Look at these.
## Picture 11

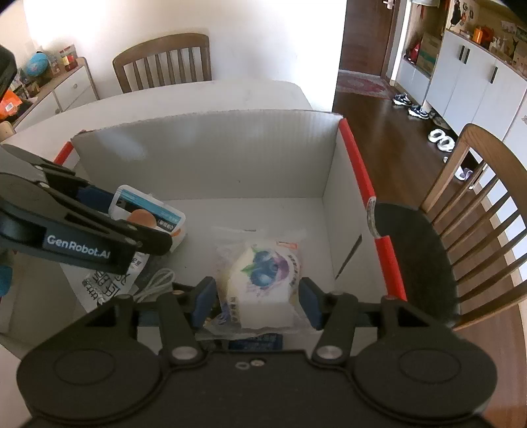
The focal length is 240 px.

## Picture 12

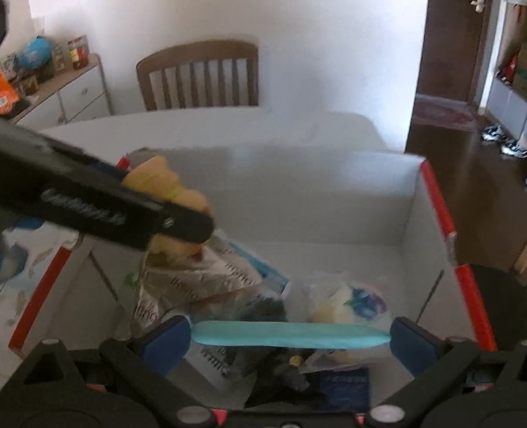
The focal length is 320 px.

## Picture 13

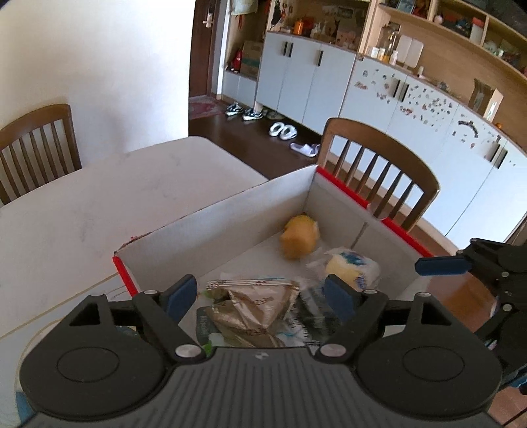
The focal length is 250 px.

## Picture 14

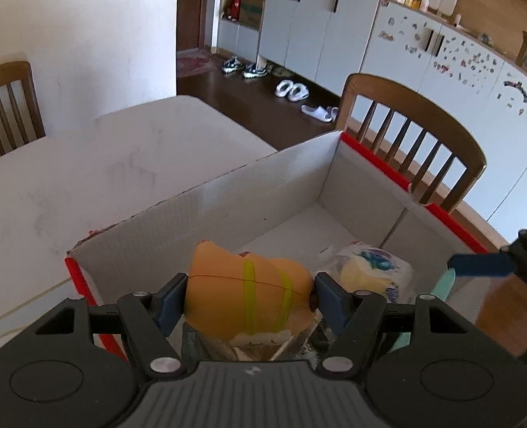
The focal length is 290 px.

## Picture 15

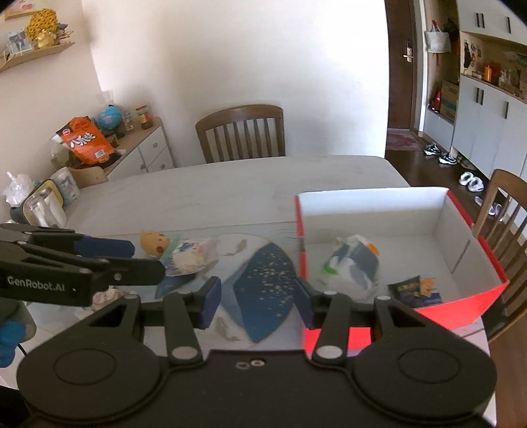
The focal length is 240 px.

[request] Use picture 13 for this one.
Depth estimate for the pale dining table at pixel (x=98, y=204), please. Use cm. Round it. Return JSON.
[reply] {"estimate_cm": 36}
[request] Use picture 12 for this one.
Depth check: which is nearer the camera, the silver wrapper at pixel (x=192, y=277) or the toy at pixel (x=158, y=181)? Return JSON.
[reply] {"estimate": "toy"}
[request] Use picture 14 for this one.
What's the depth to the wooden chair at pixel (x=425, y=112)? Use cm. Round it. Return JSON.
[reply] {"estimate_cm": 67}
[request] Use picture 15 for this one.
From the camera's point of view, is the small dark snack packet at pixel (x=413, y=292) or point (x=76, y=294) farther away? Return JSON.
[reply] {"estimate": "small dark snack packet at pixel (x=413, y=292)"}
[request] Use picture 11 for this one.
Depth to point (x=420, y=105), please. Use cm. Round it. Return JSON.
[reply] {"estimate_cm": 178}
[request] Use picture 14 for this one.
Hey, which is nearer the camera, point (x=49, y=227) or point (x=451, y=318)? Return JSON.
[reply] {"estimate": "point (x=451, y=318)"}
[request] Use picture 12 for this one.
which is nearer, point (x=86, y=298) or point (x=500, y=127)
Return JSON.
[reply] {"estimate": "point (x=86, y=298)"}
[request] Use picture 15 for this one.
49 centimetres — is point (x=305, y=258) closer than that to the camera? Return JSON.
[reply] {"estimate": true}
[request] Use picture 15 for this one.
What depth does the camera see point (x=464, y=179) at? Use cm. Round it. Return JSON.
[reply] {"estimate_cm": 164}
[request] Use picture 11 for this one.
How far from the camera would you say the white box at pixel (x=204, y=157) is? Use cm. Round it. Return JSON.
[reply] {"estimate_cm": 23}
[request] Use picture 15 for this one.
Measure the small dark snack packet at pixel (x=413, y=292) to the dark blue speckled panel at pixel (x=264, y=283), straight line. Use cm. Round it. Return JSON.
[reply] {"estimate_cm": 23}
